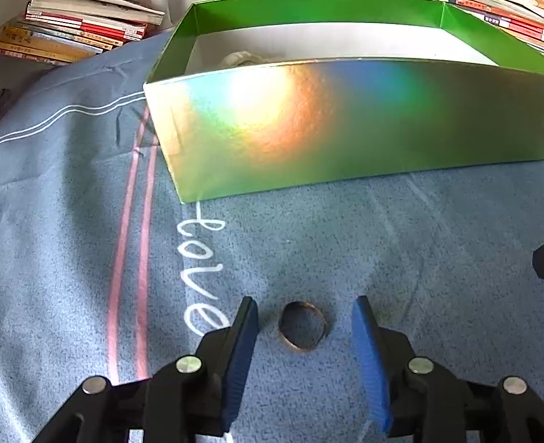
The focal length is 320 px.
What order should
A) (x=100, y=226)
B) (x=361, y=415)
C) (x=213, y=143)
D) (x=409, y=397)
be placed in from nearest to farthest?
(x=409, y=397) < (x=361, y=415) < (x=213, y=143) < (x=100, y=226)

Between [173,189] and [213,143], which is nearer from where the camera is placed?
[213,143]

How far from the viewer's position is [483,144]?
0.16 meters

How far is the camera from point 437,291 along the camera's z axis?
0.13 m

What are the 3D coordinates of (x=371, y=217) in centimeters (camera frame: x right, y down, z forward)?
(5.1, -0.2, 16.0)

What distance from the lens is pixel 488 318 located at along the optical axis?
0.12 meters

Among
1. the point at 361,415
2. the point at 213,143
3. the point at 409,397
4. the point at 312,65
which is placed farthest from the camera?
the point at 213,143

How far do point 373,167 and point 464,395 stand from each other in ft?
0.43

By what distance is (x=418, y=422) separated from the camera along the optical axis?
0.06 meters

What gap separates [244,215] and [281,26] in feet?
0.72

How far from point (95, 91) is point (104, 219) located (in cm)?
22.3

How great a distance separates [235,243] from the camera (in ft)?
0.51

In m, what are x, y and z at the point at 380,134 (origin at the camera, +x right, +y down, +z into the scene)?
(0.054, -0.045, 0.153)

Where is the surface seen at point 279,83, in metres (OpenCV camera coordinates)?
(0.002, -0.058, 0.127)

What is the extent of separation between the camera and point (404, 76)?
5.02 inches

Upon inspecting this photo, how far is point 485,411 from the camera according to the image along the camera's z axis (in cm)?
5.7

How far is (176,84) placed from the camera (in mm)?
121

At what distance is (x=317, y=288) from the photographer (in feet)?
0.45

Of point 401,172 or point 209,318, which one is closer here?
point 209,318

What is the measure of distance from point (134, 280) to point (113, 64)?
14.00 inches

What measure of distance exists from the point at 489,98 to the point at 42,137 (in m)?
0.37

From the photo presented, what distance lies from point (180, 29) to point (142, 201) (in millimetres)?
122

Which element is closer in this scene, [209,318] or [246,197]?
[209,318]
